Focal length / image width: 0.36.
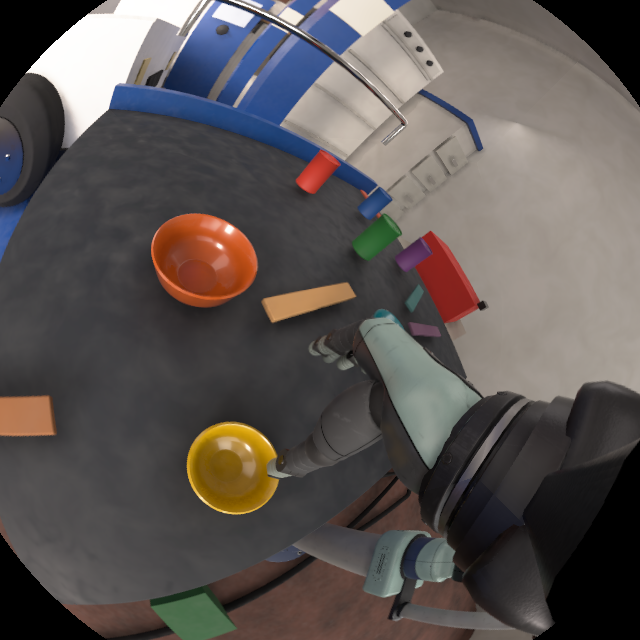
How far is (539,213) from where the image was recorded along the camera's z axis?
49.01 inches

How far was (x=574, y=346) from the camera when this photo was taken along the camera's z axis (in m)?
1.100

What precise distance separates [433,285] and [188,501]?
1.213 metres

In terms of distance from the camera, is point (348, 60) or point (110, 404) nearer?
point (110, 404)

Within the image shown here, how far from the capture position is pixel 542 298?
4.387ft

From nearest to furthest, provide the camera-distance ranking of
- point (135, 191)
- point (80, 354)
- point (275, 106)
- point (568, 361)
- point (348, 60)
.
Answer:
point (80, 354) → point (135, 191) → point (275, 106) → point (348, 60) → point (568, 361)

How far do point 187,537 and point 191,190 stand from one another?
1.487ft

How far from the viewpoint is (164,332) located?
0.196 meters

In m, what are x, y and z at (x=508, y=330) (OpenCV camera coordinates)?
(1.689, 0.094, 1.595)

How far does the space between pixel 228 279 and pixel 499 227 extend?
234.4 centimetres

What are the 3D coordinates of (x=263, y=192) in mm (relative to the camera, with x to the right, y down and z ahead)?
(-118, -265, 422)

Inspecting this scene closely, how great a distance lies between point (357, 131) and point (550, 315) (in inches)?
99.76

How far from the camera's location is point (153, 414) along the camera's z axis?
0.155 m

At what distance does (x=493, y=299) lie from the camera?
169.2cm

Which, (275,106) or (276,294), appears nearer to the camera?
(276,294)

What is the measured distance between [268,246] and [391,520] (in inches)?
78.07

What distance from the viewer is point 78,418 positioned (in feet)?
0.342

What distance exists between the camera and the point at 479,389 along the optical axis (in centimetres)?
179.1

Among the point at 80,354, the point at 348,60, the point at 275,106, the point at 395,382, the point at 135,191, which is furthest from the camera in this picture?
the point at 348,60

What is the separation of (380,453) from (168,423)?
281 mm

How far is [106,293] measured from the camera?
16.5cm

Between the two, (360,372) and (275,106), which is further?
(275,106)

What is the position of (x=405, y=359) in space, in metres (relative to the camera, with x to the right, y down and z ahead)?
(0.037, 0.017, 0.094)
